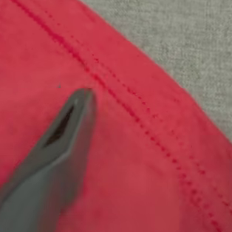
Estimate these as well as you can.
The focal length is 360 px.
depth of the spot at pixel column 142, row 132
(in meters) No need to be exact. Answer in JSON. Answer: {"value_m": 0.11}
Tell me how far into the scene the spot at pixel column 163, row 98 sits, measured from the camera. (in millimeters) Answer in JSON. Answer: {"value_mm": 116}
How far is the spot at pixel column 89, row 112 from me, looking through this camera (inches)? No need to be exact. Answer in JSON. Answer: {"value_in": 4}
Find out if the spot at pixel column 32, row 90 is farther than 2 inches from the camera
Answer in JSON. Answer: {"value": true}
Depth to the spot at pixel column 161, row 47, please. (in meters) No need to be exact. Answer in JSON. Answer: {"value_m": 0.13}
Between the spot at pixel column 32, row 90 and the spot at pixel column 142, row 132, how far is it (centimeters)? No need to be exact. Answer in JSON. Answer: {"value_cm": 4}
